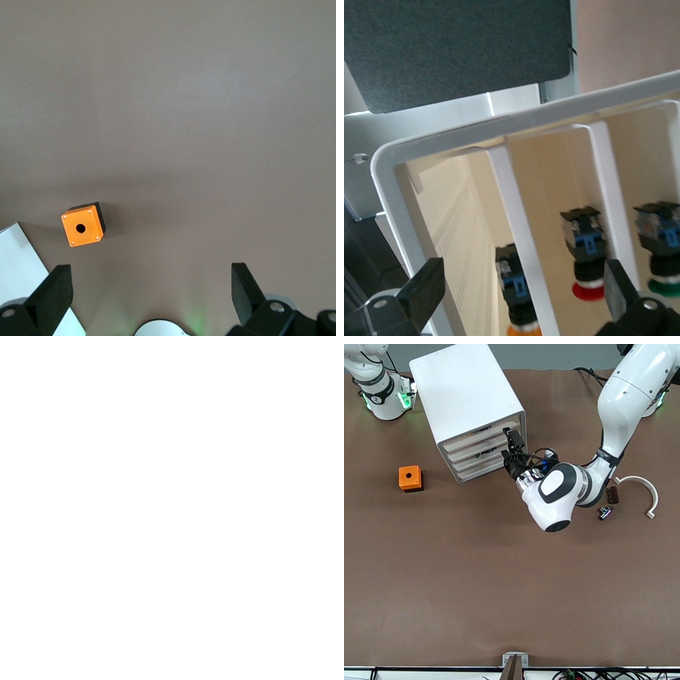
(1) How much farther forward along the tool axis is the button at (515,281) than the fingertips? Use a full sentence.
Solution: In the pointing direction, the distance still to close between the jaws and the button at (515,281) is 4.5 centimetres.
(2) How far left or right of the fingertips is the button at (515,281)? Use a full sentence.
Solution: The left/right displacement of the button at (515,281) relative to the tool tip is 1.0 centimetres to the left.
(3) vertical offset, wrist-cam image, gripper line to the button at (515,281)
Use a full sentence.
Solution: In the wrist view, the vertical jog that puts the tool tip in line with the button at (515,281) is 2.8 centimetres down.
